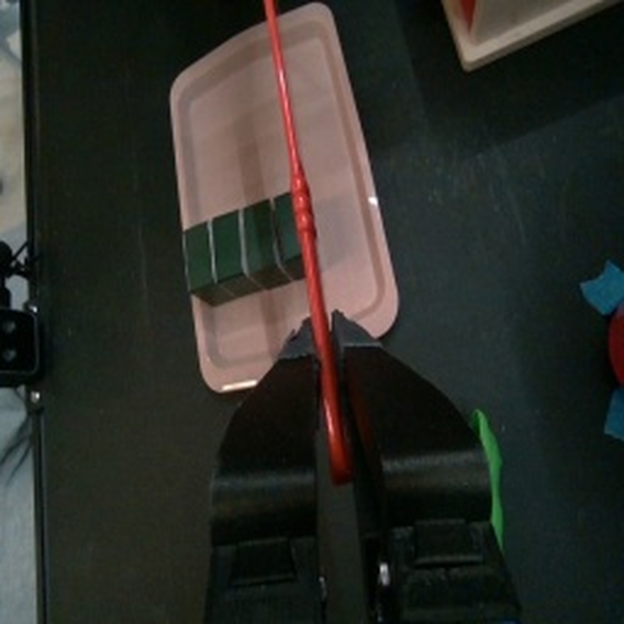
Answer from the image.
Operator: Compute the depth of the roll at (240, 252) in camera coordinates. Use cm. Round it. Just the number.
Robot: 27
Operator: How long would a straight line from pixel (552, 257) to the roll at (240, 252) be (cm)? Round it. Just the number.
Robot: 22
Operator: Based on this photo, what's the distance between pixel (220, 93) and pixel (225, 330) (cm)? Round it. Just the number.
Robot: 17
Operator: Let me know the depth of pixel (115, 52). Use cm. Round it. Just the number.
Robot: 40
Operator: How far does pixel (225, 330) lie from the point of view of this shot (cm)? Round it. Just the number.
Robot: 31
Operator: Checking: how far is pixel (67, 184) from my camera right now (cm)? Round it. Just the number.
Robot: 38
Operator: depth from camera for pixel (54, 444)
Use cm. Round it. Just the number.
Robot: 32
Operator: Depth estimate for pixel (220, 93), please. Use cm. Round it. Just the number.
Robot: 36
